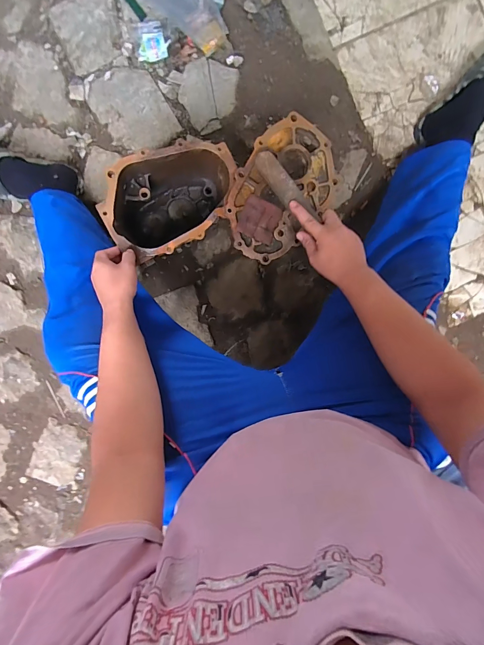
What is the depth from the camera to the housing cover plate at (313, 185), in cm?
65.4
